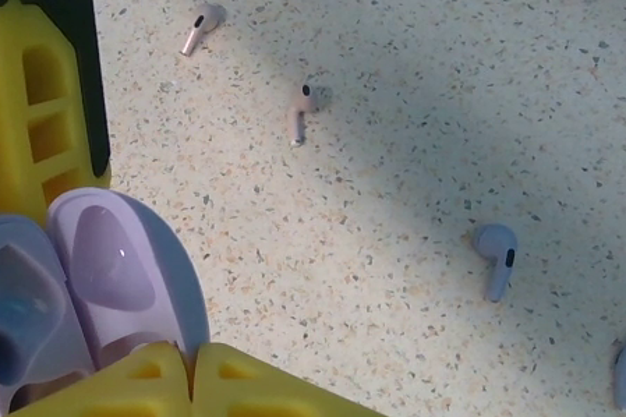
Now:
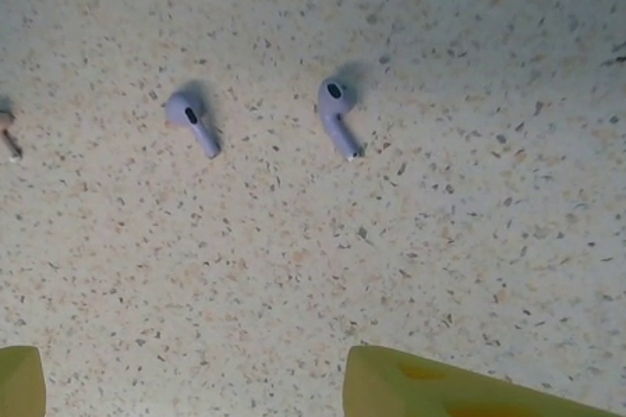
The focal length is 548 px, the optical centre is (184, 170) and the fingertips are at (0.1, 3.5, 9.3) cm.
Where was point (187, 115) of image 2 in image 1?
[507, 254]
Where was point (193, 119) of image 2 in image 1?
[509, 261]
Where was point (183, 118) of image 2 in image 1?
[496, 253]
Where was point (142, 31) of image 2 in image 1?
[498, 147]
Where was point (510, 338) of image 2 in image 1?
out of view
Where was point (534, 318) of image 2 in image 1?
out of view
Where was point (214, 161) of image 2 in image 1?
[487, 303]
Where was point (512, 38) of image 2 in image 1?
out of view
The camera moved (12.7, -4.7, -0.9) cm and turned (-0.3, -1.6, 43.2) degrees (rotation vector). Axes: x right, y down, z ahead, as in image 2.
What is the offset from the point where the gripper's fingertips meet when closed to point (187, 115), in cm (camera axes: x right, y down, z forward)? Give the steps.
Match in image 1: (507, 254)
Lens distortion: small
Without the rotation = (507, 254) rotated by (0.3, 1.6, -43.2) degrees = (495, -1)
Shift in x = 495 - 187 = 308 px
Pixels from centre = 495 - 184 = 311 px
Depth = (focal length * move right - pixels from centre * move ahead) / shift = (548 * 12.7 - 311 * (-0.9)) / 308 = (6959.6 - (-279.9)) / 308 = 7239.5 / 308 = 23.5 cm
Right of the camera = (x - centre x) * depth / focal length = (187 - 184) * 23.5 / 548 = 0.1 cm
Down from the camera = (y - centre y) * depth / focal length = (115 - 170) * 23.5 / 548 = -2.4 cm
Offset = (right, down, depth) - fingertips = (0.1, -2.4, 23.5) - (0.1, 3.5, 9.3) = (0.0, -5.9, 14.2) cm
Would closing now pinch that exact spot? no
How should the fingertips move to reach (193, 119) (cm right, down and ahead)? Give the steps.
Match in image 1: (509, 261)
Lens distortion: small
Without the rotation = (509, 261) rotated by (0.3, 1.6, -43.2) degrees = (501, 3)
Shift in x = 501 - 193 = 308 px
Pixels from centre = 501 - 184 = 317 px
Depth = (focal length * move right - pixels from centre * move ahead) / shift = (548 * 12.7 - 317 * (-0.9)) / 308 = (6959.6 - (-285.3)) / 308 = 7244.9 / 308 = 23.5 cm
Right of the camera = (x - centre x) * depth / focal length = (193 - 184) * 23.5 / 548 = 0.4 cm
Down from the camera = (y - centre y) * depth / focal length = (119 - 170) * 23.5 / 548 = -2.2 cm
Offset = (right, down, depth) - fingertips = (0.4, -2.2, 23.5) - (0.1, 3.5, 9.3) = (0.3, -5.7, 14.2) cm
Would closing now pinch that exact spot? no
